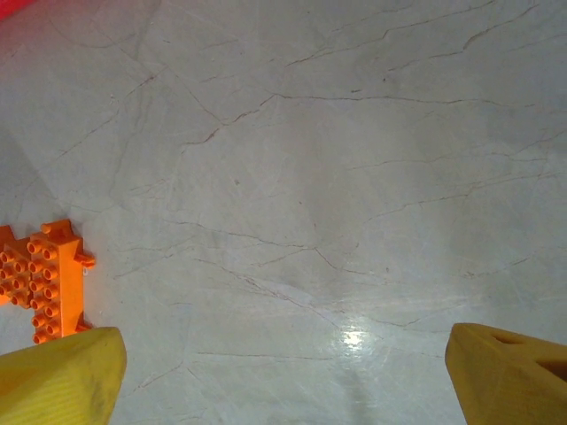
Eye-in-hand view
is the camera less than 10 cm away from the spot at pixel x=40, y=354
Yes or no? Yes
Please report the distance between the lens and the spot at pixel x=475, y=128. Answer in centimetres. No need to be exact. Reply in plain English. From the viewpoint of this photo, the spot at pixel x=475, y=128 is 15 cm away.
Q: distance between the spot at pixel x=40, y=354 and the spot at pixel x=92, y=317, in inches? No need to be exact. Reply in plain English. The estimated distance from the spot at pixel x=92, y=317 to the spot at pixel x=40, y=354 is 9 in.
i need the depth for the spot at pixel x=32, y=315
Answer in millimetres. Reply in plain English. The z-distance from the camera to the spot at pixel x=32, y=315 is 313 mm.
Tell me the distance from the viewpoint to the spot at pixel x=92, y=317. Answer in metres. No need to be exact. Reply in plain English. The distance between the lens and the spot at pixel x=92, y=317 is 0.28 m.
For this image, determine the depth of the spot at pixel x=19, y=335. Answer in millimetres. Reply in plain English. The spot at pixel x=19, y=335 lies at roughly 327 mm from the camera.
